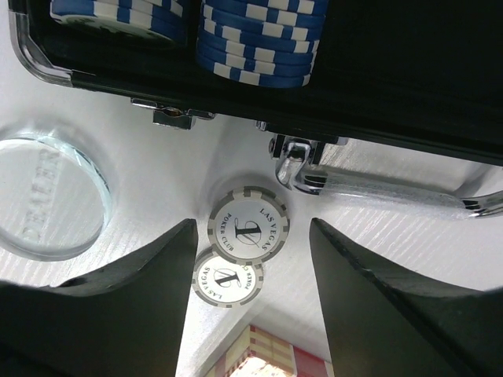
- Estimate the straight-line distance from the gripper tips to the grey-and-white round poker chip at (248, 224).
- 0.3 in
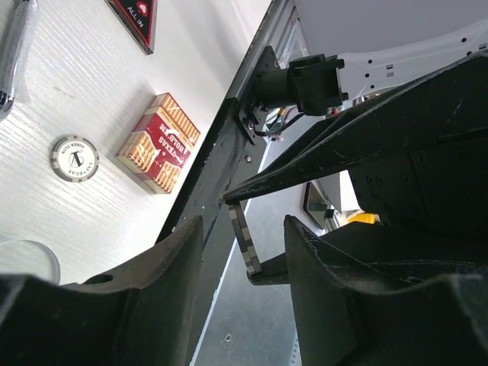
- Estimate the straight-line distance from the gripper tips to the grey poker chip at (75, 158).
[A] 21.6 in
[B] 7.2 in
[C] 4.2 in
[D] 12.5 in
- [B]
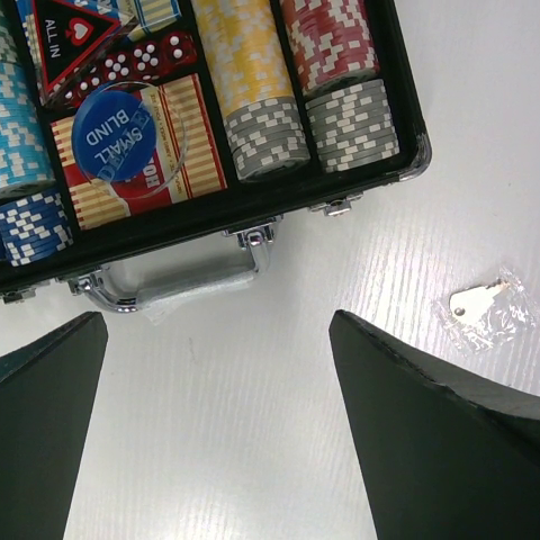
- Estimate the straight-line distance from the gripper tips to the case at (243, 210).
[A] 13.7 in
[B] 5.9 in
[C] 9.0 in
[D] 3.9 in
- [D]
